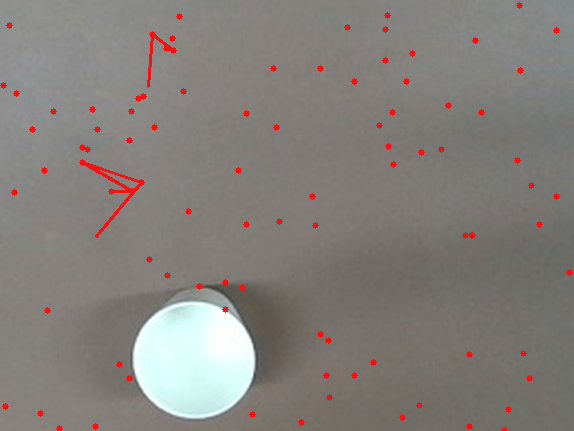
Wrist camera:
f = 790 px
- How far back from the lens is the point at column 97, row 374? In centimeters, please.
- The camera sees the point at column 97, row 374 at a depth of 57.9 centimetres.
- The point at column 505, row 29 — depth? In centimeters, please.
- From the look of it, the point at column 505, row 29 is 56.3 centimetres from the camera.
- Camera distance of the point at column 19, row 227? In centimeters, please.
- The estimated depth of the point at column 19, row 227 from the camera is 56.0 centimetres.
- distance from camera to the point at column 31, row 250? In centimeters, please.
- From the lens, the point at column 31, row 250 is about 56.3 centimetres away.
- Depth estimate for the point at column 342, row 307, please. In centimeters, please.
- The point at column 342, row 307 is at a depth of 58.4 centimetres.
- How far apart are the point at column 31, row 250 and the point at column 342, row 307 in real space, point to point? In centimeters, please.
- distance from the point at column 31, row 250 to the point at column 342, row 307 is roughly 23.0 centimetres
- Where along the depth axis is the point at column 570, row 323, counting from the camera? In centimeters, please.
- The camera sees the point at column 570, row 323 at a depth of 59.7 centimetres.
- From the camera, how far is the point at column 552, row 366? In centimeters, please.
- The camera is separated from the point at column 552, row 366 by 60.1 centimetres.
